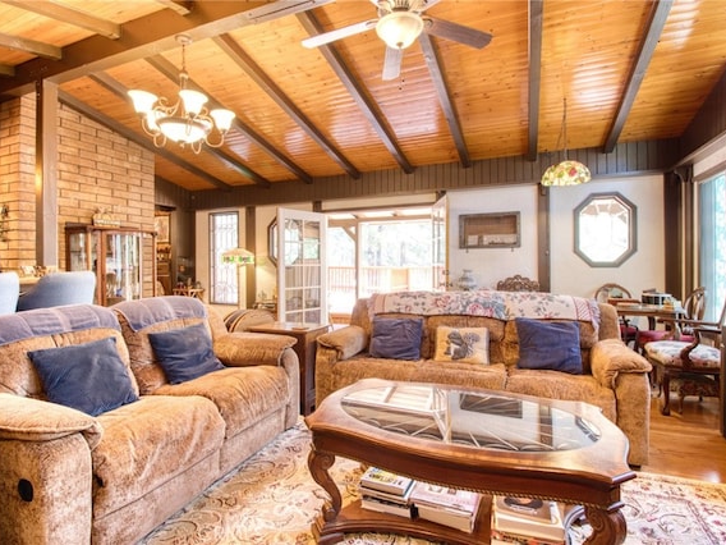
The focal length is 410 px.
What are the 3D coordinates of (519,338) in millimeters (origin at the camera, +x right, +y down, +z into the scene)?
(1150, 485, 3023)

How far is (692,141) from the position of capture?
14.8 ft

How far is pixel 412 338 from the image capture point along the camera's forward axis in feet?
10.5

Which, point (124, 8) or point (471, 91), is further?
point (471, 91)

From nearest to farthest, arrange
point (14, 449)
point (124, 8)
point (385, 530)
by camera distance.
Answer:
point (14, 449), point (385, 530), point (124, 8)

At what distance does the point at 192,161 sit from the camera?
653cm

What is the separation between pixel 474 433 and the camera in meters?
1.66

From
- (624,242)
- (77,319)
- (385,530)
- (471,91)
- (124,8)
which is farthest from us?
(624,242)

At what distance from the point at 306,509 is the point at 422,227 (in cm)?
749

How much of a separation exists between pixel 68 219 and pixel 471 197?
527 centimetres

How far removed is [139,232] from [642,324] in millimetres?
6691

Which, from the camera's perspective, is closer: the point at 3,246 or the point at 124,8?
the point at 124,8

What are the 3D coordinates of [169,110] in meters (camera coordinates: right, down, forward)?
(-1.66, -1.38, 3.46)

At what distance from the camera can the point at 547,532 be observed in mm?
1531

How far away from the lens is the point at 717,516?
192cm

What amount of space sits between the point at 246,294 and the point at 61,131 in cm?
355

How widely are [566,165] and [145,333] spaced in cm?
383

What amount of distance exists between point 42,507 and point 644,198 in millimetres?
6157

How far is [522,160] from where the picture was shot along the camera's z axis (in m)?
5.48

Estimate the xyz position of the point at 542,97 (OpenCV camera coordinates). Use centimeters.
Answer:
(188, -183, 432)

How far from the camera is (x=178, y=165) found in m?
6.55

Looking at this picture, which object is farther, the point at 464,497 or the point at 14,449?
the point at 464,497

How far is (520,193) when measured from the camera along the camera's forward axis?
5637 millimetres
